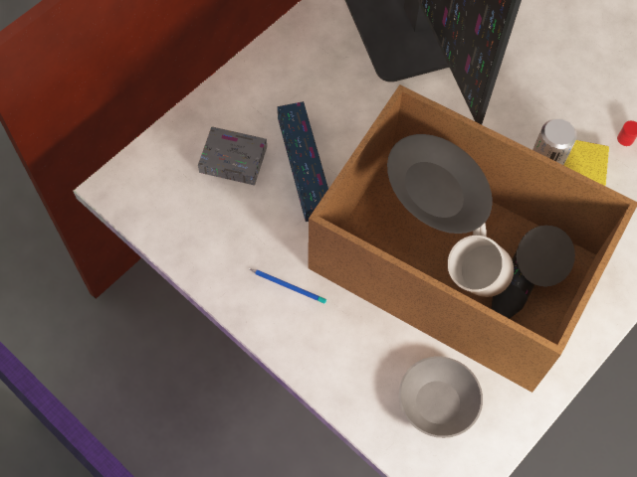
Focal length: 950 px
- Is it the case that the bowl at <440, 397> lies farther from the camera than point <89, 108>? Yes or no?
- no
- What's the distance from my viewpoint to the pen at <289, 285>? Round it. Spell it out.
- five feet
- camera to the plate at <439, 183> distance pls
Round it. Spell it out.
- four feet
